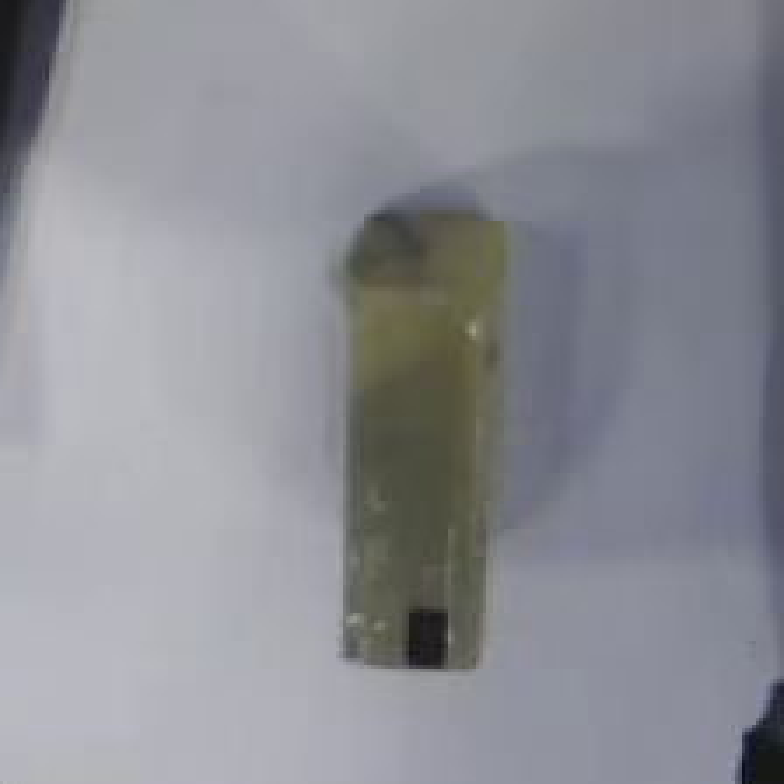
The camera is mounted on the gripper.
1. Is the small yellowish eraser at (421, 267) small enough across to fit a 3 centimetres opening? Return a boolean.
True
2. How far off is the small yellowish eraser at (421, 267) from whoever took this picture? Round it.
Around 0.13 metres.
